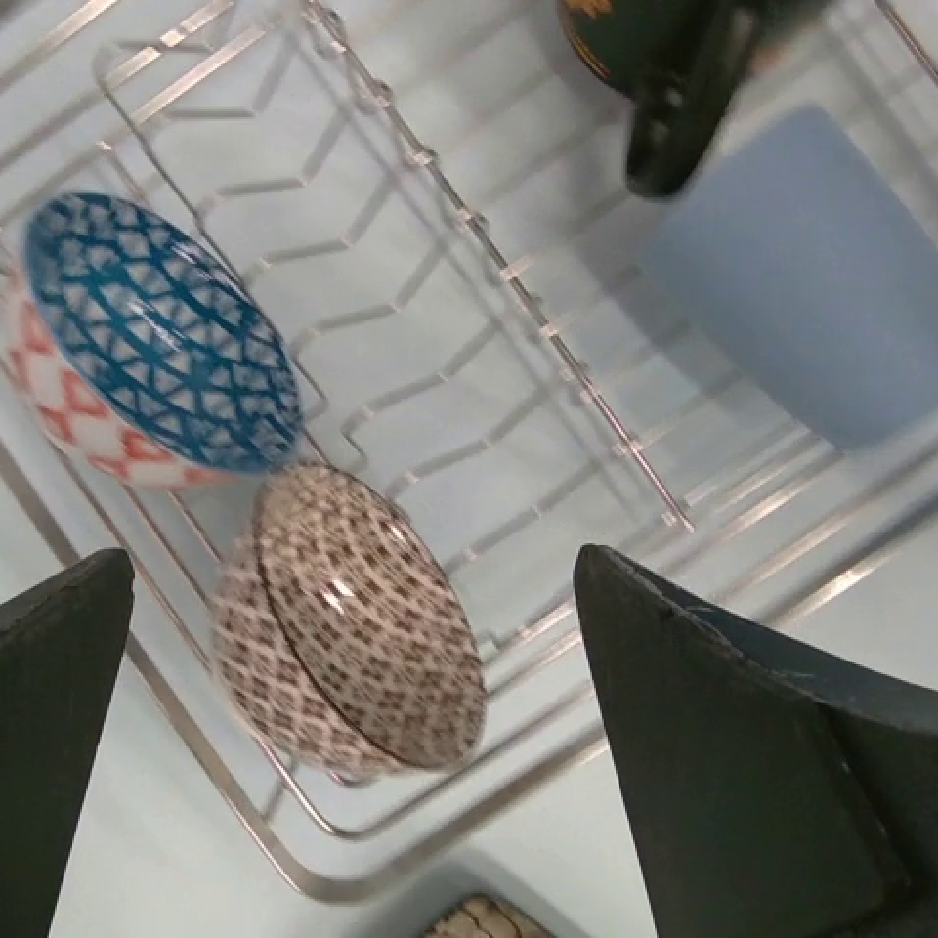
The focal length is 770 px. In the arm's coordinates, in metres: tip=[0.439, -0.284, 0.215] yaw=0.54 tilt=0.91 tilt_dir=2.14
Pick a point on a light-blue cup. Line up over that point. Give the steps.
Light-blue cup: pixel (790, 253)
Going straight down, the gripper lands at: (375, 530)
Offset right in the image ~ 0.139 m
Offset up in the image ~ 0.092 m
Image right, in the arm's axes = (cos(yaw), sin(yaw)) = (cos(0.54), sin(0.54)) = (0.858, 0.514)
Image up, in the arm's axes = (-sin(yaw), cos(yaw)) = (-0.514, 0.858)
Move = offset right * image right + offset up * image up = 0.139 * (0.858, 0.514) + 0.092 * (-0.514, 0.858) = (0.072, 0.150) m
Goal = tip + move = (0.439, -0.284) + (0.072, 0.150) = (0.511, -0.134) m
Distance to move = sqrt(0.072**2 + 0.150**2) = 0.166 m
Already lined up (within 0.02 m)? 0.166 >= 0.02, so no
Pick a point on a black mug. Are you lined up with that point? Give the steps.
Black mug: pixel (616, 40)
Going straight down, the gripper lands at: (375, 530)
Offset right in the image ~ 0.095 m
Offset up in the image ~ 0.187 m
Image right, in the arm's axes = (cos(yaw), sin(yaw)) = (cos(0.54), sin(0.54)) = (0.858, 0.514)
Image up, in the arm's axes = (-sin(yaw), cos(yaw)) = (-0.514, 0.858)
Move = offset right * image right + offset up * image up = 0.095 * (0.858, 0.514) + 0.187 * (-0.514, 0.858) = (-0.015, 0.209) m
Goal = tip + move = (0.439, -0.284) + (-0.015, 0.209) = (0.424, -0.075) m
Distance to move = sqrt((-0.015)**2 + 0.209**2) = 0.210 m
Lined up (within 0.02 m)? 0.210 >= 0.02, so no
